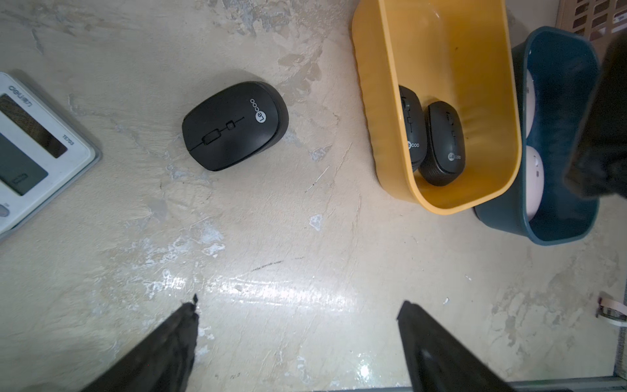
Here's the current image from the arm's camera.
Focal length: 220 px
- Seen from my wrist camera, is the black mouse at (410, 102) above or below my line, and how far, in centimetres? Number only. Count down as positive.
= -5.9
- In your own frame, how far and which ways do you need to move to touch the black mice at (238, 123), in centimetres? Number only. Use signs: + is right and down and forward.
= (-5.6, -5.1, +12.9)
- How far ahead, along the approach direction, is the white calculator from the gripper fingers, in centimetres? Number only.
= 9.2
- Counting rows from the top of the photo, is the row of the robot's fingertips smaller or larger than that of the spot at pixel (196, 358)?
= smaller
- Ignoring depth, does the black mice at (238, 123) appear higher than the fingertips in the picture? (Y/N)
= Y
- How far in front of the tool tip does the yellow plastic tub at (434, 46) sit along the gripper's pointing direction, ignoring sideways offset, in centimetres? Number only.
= 26.4
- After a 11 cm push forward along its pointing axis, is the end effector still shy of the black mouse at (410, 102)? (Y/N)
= Y
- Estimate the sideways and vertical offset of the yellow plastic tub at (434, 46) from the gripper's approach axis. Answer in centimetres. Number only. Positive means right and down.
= (+16.6, -11.5)
